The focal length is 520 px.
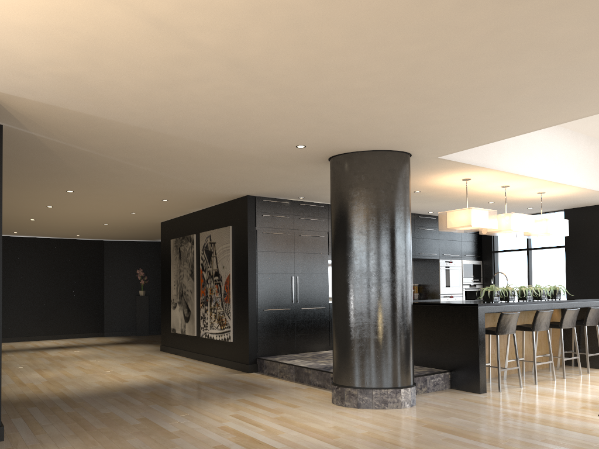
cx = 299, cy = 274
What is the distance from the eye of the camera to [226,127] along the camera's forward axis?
4.67m

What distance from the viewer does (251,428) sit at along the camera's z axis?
4711mm

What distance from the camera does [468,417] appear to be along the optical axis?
504cm

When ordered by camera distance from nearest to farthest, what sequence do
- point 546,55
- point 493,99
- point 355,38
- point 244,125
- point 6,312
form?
point 355,38
point 546,55
point 493,99
point 244,125
point 6,312

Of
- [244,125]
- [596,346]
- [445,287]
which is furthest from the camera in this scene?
[445,287]

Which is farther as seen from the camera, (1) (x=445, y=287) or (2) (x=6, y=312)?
(2) (x=6, y=312)

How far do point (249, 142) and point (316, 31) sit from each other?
2.27 meters

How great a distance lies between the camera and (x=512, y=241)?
35.5 ft

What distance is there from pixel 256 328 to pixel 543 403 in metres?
4.12

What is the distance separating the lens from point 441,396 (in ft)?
19.8

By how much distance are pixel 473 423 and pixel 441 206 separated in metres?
5.33

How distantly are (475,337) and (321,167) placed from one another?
2746mm

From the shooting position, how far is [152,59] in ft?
10.7

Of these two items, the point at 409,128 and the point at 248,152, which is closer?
the point at 409,128

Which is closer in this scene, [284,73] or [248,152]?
[284,73]

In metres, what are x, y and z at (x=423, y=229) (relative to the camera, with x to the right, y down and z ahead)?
(2.45, -0.88, 10.23)

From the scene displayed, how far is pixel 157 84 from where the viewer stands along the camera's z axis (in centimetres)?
367

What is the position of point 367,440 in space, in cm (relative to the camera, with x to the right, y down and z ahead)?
(57, 139, 430)

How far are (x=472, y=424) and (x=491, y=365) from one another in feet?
8.77

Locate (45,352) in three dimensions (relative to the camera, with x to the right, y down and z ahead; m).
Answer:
(-5.38, 1.66, 10.96)

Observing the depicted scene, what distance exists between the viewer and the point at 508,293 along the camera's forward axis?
699 cm

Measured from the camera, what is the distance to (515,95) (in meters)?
3.96

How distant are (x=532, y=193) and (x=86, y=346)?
9.94 m
